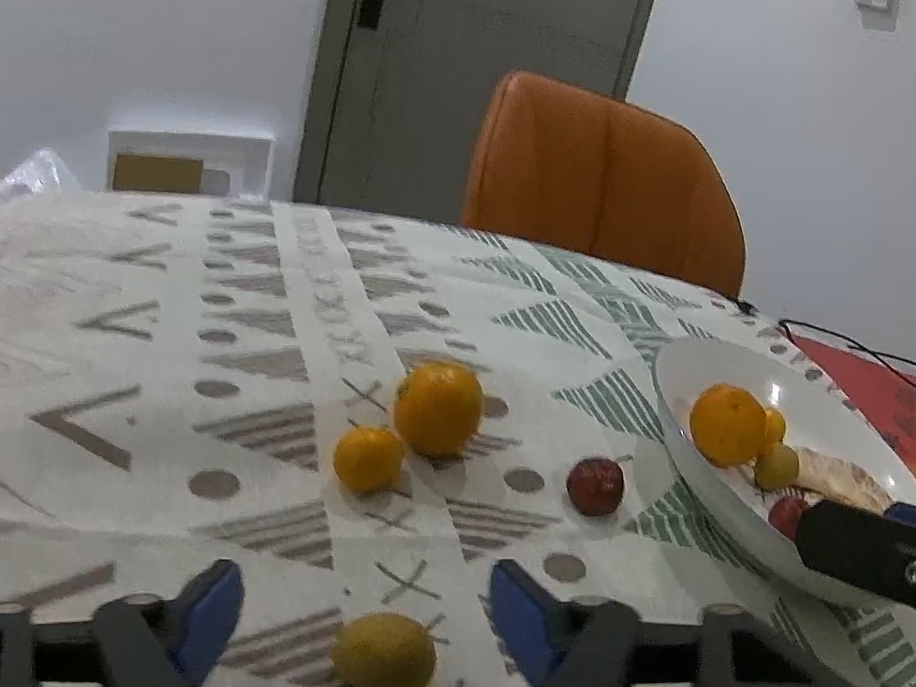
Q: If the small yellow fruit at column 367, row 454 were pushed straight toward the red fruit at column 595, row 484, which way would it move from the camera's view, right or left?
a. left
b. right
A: b
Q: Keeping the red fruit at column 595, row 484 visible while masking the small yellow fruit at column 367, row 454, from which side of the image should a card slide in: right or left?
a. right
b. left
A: b
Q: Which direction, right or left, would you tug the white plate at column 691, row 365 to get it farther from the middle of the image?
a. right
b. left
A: a
